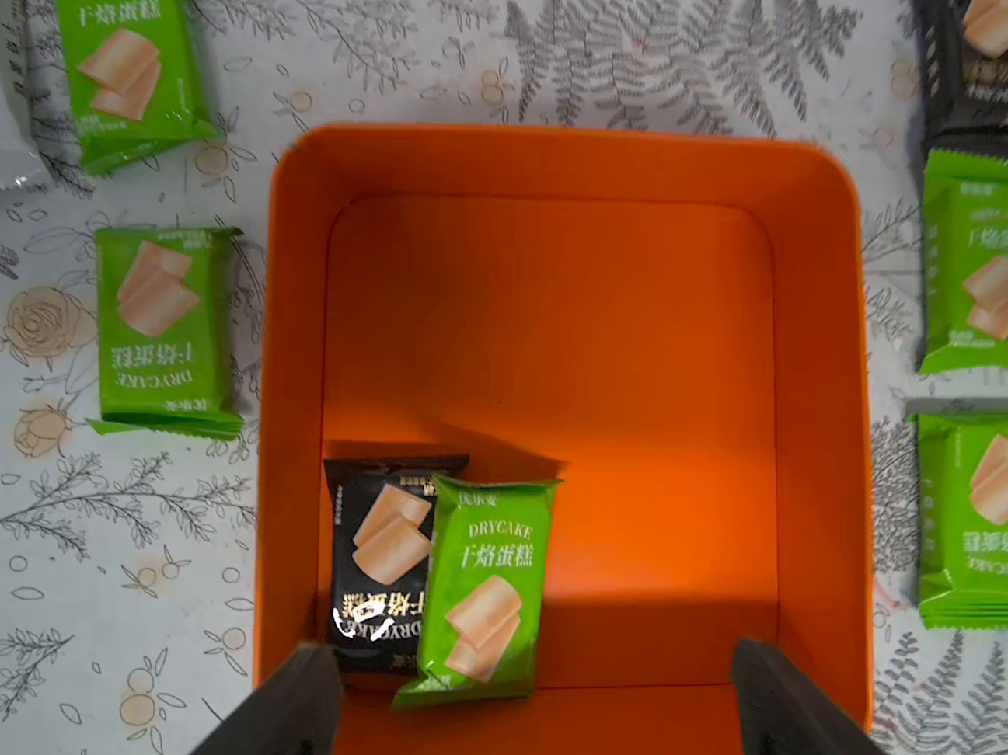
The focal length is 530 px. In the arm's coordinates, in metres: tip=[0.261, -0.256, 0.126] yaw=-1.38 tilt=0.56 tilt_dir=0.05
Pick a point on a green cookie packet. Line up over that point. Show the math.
Green cookie packet: at (492, 523)
Going straight down, the gripper lands at: (502, 545)
Offset right in the image ≈ -0.004 m
Offset up in the image ≈ 0.008 m
Image right, in the arm's axes = (cos(yaw), sin(yaw)) = (cos(-1.38), sin(-1.38)) = (0.190, -0.982)
Image up, in the arm's axes = (-sin(yaw), cos(yaw)) = (0.982, 0.190)
Move = offset right × image right + offset up × image up = -0.004 × (0.190, -0.982) + 0.008 × (0.982, 0.190) = (0.007, 0.005) m
Goal = tip + move = (0.261, -0.256) + (0.007, 0.005) = (0.268, -0.251) m
Distance to move = √(0.007² + 0.005²) = 0.009 m
Already lined up (within 0.02 m)? 0.009 < 0.02, so yes
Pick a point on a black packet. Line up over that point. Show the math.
Black packet: at (378, 610)
Going straight down, the gripper lands at: (502, 545)
Offset right in the image ≈ -0.045 m
Offset up in the image ≈ -0.023 m
Image right, in the arm's axes = (cos(yaw), sin(yaw)) = (cos(-1.38), sin(-1.38)) = (0.190, -0.982)
Image up, in the arm's axes = (-sin(yaw), cos(yaw)) = (0.982, 0.190)
Move = offset right × image right + offset up × image up = -0.045 × (0.190, -0.982) + (-0.023) × (0.982, 0.190) = (-0.031, 0.040) m
Goal = tip + move = (0.261, -0.256) + (-0.031, 0.040) = (0.230, -0.216) m
Distance to move = √((-0.031)² + 0.040²) = 0.051 m
Already lined up (within 0.02 m)? 0.051 ≥ 0.02, so no
